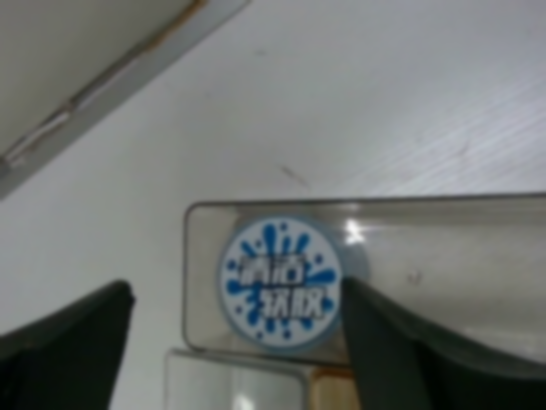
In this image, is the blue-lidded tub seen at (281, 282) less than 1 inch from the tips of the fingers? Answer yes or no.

no

